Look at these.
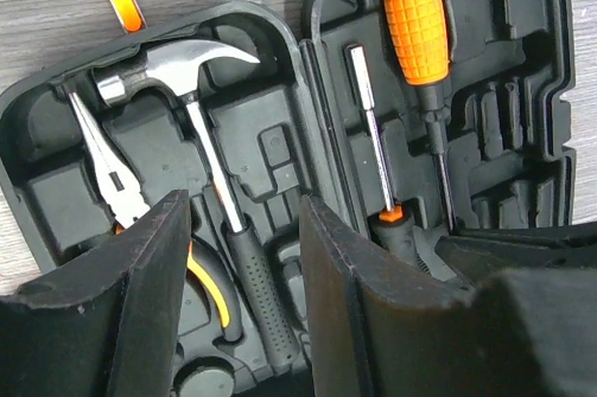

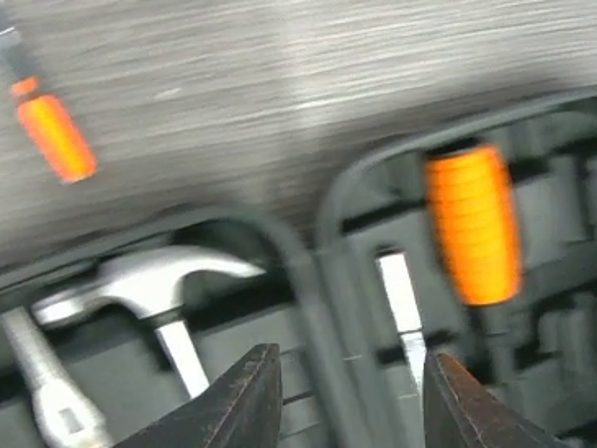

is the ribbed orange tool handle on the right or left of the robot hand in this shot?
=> right
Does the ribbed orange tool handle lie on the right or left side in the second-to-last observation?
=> right
